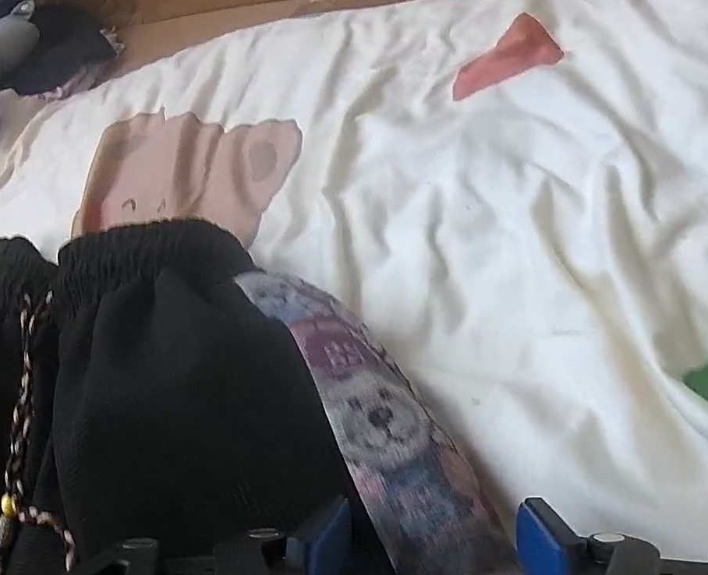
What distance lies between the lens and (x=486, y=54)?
0.349 meters

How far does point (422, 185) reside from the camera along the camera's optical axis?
0.301m

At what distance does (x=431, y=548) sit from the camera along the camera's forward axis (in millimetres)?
163

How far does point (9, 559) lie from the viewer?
254 millimetres

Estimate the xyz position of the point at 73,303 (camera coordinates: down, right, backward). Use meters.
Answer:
(0.004, -0.146, -0.277)

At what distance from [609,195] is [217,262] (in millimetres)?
185

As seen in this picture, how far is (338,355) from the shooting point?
211 mm

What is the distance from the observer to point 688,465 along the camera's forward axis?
6.51 inches

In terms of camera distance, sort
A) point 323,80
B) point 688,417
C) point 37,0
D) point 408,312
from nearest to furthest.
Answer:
point 688,417, point 408,312, point 323,80, point 37,0

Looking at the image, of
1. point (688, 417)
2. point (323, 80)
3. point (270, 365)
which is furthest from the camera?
point (323, 80)

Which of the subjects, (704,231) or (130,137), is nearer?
(704,231)

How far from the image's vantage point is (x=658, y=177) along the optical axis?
245 mm

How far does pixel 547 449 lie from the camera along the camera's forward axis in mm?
191

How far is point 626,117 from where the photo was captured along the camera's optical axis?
0.276 metres

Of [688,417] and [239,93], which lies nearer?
[688,417]

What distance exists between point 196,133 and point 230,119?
2.7 centimetres

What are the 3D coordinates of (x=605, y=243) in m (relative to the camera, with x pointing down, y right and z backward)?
(-0.021, 0.105, -0.229)

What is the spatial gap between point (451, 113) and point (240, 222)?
0.451 feet

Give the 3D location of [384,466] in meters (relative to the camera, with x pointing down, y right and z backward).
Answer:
(0.057, 0.009, -0.179)

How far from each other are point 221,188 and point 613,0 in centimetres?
28.5

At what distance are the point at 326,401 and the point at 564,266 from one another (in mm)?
117

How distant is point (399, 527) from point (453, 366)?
0.277ft

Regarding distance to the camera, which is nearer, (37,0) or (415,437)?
(415,437)
